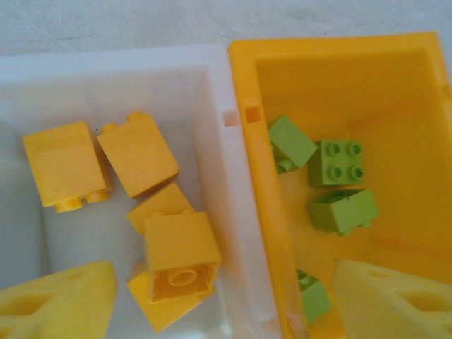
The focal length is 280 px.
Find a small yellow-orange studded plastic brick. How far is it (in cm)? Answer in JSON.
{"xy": [137, 151], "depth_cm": 15.2}
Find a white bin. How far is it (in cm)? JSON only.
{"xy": [181, 85], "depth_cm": 13.2}
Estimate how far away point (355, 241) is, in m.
0.209
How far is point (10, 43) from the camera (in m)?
0.176
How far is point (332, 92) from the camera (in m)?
0.181
